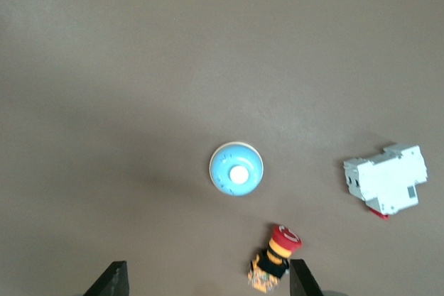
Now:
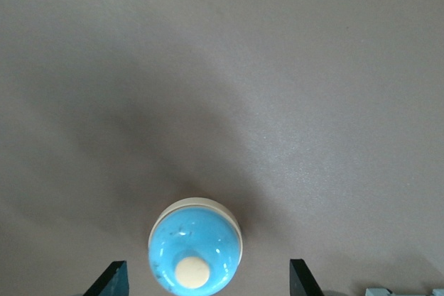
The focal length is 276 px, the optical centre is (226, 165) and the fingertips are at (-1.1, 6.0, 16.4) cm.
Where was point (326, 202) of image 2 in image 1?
[300, 118]
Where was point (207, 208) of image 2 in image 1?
[235, 144]
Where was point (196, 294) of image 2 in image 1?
[241, 190]
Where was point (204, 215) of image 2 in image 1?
[236, 147]
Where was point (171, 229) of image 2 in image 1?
[221, 158]
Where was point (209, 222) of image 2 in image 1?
[239, 150]
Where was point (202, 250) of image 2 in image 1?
[240, 163]
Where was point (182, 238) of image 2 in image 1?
[228, 161]
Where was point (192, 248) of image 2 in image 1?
[235, 163]
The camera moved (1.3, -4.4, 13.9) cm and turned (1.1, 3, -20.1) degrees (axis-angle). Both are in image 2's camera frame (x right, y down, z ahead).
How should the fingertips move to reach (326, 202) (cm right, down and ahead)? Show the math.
In image 1: (300, 118)
Lens distortion: small
Corrected for the turn = (300, 118) rotated by (-1.1, -3, 20.1) degrees = (295, 149)
Shift in y = 149 - 202 = -53 px
Pixels from centre = 149 - 165 = -16 px
Depth = (focal length × move down - pixels from centre × move ahead) / shift = (276 × (-4.4) - (-16) × 13.9) / (-53) = (-1214.4 - (-222.4)) / (-53) = -992 / (-53) = 18.7 cm
Right of the camera = (x - centre x) × depth / focal length = (326 - 226) × 18.7 / 276 = 6.8 cm
Down from the camera = (y - centre y) × depth / focal length = (202 - 165) × 18.7 / 276 = 2.5 cm
From the fingertips = (right, down, depth) - fingertips = (6.8, 2.5, 18.7) - (-1.1, 6.0, 16.4) = (7.9, -3.5, 2.3) cm
Is that point where the fingertips would close? no
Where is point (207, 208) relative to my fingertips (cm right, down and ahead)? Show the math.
In image 1: (235, 144)
Lens distortion: small
Corrected for the turn = (235, 144) rotated by (-1.1, -3, 20.1) degrees = (227, 151)
Shift in y = 151 - 208 = -57 px
Pixels from centre = 151 - 165 = -14 px
Depth = (focal length × move down - pixels from centre × move ahead) / shift = (276 × (-4.4) - (-14) × 13.9) / (-57) = (-1214.4 - (-194.6)) / (-57) = -1019.8 / (-57) = 17.9 cm
Right of the camera = (x - centre x) × depth / focal length = (207 - 226) × 17.9 / 276 = -1.2 cm
Down from the camera = (y - centre y) × depth / focal length = (208 - 165) × 17.9 / 276 = 2.8 cm
From the fingertips = (right, down, depth) - fingertips = (-1.2, 2.8, 17.9) - (-1.1, 6.0, 16.4) = (-0.1, -3.2, 1.5) cm
Is that point where the fingertips would close? no
